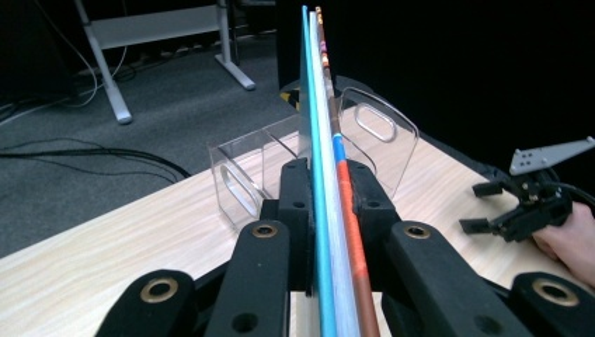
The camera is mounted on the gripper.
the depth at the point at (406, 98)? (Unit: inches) 48.3 inches.
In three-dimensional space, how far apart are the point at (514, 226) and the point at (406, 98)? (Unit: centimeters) The distance is about 91.1 centimeters.
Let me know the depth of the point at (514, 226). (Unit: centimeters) Roughly 40.3 centimeters from the viewpoint.
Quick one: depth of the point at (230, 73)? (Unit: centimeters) It's about 200.3 centimeters away.
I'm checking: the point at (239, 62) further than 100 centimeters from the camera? yes
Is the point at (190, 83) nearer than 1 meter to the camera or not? no
